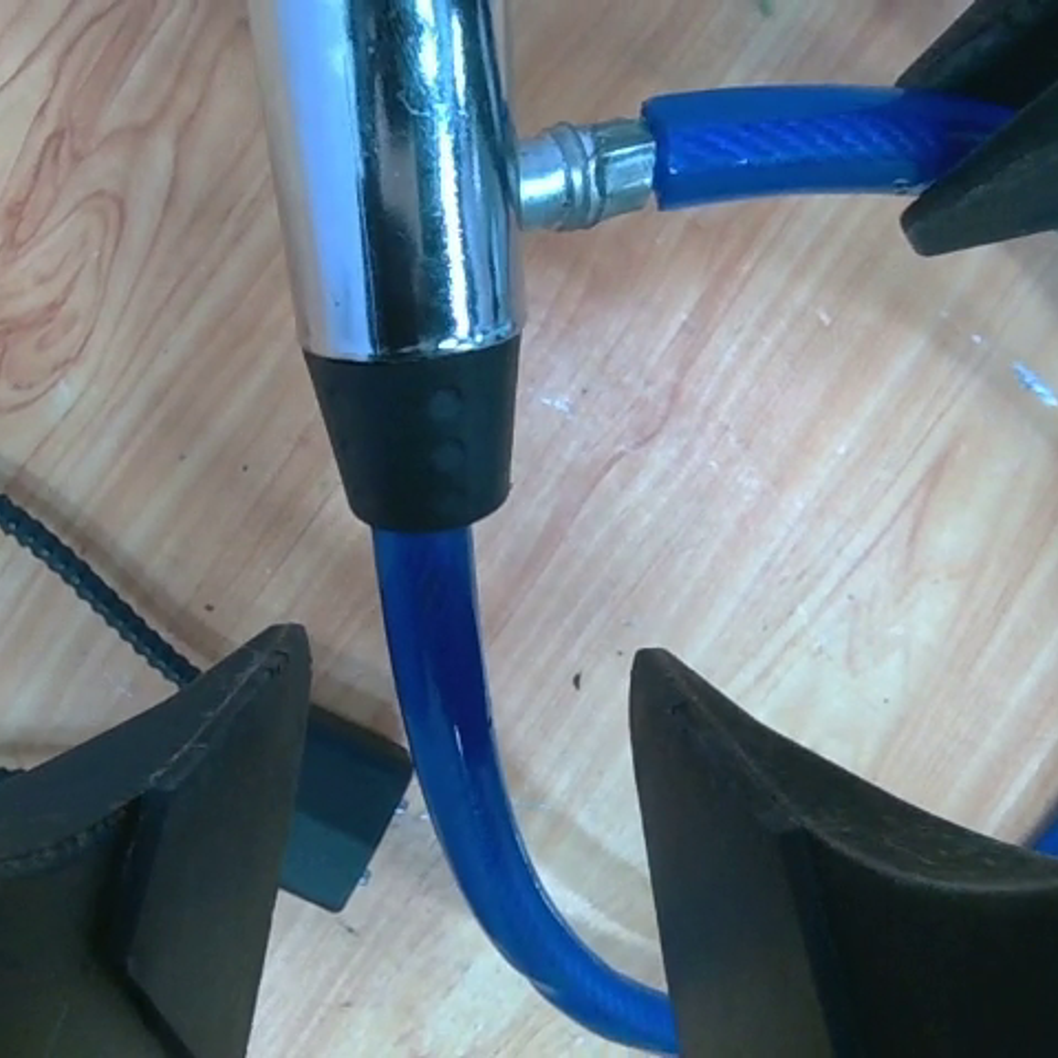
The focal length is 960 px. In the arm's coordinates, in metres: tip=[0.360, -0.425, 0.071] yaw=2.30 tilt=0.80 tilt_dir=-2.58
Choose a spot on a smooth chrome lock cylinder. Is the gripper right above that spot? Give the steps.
Smooth chrome lock cylinder: pixel (393, 144)
Where the gripper would land: (466, 657)
Offset right in the picture ≈ -0.016 m
Offset up in the picture ≈ 0.060 m
Picture right, in the arm's axes = (cos(yaw), sin(yaw)) = (cos(2.30), sin(2.30)) = (-0.666, 0.746)
Picture up, in the arm's axes = (-sin(yaw), cos(yaw)) = (-0.746, -0.666)
Move = offset right × picture right + offset up × picture up = -0.016 × (-0.666, 0.746) + 0.060 × (-0.746, -0.666) = (-0.034, -0.052) m
Goal = tip + move = (0.360, -0.425) + (-0.034, -0.052) = (0.326, -0.477) m
Distance to move = √((-0.034)² + (-0.052)²) = 0.062 m
Lined up (within 0.02 m)? 0.062 ≥ 0.02, so no
